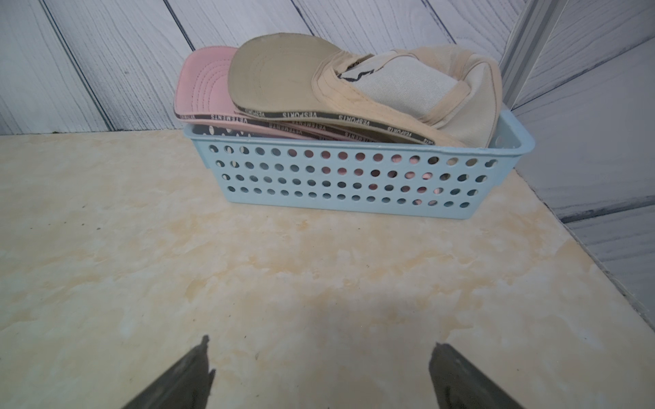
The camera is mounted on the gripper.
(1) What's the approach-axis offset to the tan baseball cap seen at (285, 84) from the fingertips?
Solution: 173 millimetres
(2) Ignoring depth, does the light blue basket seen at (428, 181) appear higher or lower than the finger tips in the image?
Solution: higher
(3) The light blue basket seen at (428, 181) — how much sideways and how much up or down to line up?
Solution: 92 millimetres to the right; 24 millimetres up
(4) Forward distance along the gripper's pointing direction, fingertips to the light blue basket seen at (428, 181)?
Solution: 133 millimetres
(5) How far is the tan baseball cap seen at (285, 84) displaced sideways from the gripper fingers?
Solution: 36 millimetres to the left
